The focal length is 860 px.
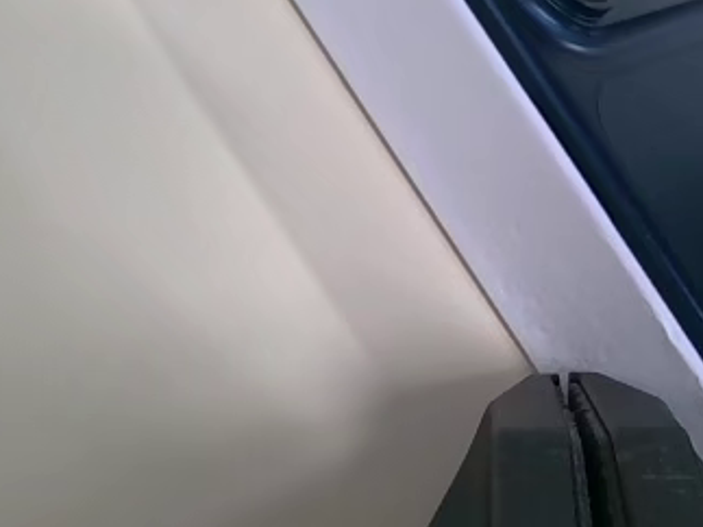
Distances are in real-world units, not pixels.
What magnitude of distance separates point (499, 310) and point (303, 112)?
1.44 inches

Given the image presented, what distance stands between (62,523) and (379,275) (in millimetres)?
47

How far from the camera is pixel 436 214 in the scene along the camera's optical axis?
0.362 ft

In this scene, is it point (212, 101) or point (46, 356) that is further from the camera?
point (212, 101)

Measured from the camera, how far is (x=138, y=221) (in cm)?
9.8

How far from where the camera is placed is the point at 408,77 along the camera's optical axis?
0.349 ft

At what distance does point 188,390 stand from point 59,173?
0.027m

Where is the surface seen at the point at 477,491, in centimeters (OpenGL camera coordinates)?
(1.1, -1.9, -7.0)

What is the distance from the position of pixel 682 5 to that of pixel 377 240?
0.183 ft

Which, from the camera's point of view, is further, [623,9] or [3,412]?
[623,9]

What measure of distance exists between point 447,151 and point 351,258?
0.018m

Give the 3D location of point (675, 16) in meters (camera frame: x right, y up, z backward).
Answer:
(0.045, 0.035, -0.117)

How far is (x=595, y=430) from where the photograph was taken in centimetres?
7.9

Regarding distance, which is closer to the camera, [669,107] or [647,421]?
[647,421]

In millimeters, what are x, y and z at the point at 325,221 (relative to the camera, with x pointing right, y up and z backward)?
(-3, 5, -110)

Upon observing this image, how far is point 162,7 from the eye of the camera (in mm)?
114

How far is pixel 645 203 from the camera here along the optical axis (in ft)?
0.304

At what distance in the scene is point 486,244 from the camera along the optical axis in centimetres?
10.5

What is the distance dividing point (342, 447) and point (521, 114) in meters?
0.042

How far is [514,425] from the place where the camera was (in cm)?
7.9

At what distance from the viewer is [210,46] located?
11.4 cm
